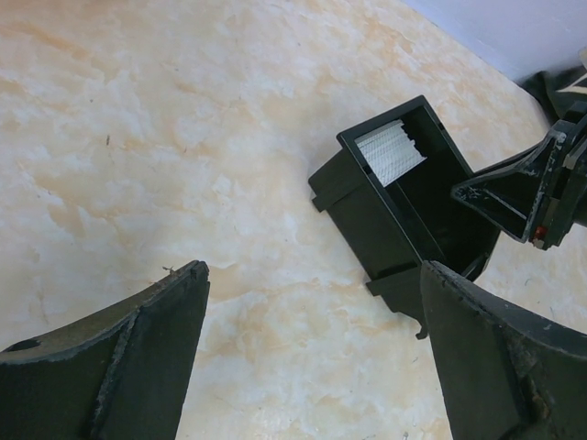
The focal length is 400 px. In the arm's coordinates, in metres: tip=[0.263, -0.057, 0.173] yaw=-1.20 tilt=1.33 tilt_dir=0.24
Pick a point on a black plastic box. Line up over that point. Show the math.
Black plastic box: pixel (405, 225)
Where the gripper would land: (206, 330)
Offset right in the image: about 0.125 m
Offset up in the image: about 0.078 m
Image right, in the arm's axes = (cos(yaw), sin(yaw)) = (cos(-1.20), sin(-1.20)) = (0.362, -0.932)
Image up, in the arm's axes = (-sin(yaw), cos(yaw)) = (0.932, 0.362)
Move = offset right * image right + offset up * image up = 0.125 * (0.362, -0.932) + 0.078 * (0.932, 0.362) = (0.118, -0.088) m
Target = tip + move = (0.263, -0.057) + (0.118, -0.088) = (0.381, -0.145) m
Length of the move = sqrt(0.118^2 + (-0.088)^2) = 0.147 m
Lined up before the move (within 0.02 m)? 0.147 >= 0.02, so no
